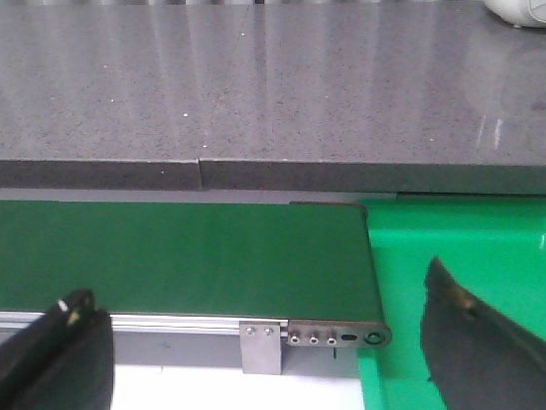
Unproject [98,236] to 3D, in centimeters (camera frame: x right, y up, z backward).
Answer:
(-17.0, -3.1, -47.2)

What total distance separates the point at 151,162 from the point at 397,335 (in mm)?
311

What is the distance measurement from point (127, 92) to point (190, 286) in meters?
0.370

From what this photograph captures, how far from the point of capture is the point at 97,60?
77.9 centimetres

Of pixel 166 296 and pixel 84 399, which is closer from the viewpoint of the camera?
pixel 84 399

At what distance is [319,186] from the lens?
553mm

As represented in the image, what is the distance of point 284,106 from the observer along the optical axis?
0.642 m

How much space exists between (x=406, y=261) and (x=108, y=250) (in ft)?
1.026

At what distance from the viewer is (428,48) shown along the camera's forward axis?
31.47 inches

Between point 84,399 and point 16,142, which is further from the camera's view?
point 16,142

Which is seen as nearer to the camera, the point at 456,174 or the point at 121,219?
the point at 121,219

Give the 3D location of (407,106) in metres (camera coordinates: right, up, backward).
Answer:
(0.173, 0.127, -0.635)

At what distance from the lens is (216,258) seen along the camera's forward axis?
1.473 ft

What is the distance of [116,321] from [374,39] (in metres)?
0.653

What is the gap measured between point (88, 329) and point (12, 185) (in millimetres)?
534

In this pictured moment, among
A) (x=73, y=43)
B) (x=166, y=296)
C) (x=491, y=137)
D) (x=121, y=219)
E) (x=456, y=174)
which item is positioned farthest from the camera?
(x=73, y=43)

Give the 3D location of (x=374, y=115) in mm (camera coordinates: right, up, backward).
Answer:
(127, 112, -616)

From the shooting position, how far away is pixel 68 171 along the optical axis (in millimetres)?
549

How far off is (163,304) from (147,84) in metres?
0.401

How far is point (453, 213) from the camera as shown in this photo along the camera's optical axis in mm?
569

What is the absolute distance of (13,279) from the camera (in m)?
0.430

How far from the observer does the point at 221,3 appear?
1031 millimetres

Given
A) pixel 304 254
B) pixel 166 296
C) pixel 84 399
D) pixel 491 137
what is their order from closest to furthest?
1. pixel 84 399
2. pixel 166 296
3. pixel 304 254
4. pixel 491 137
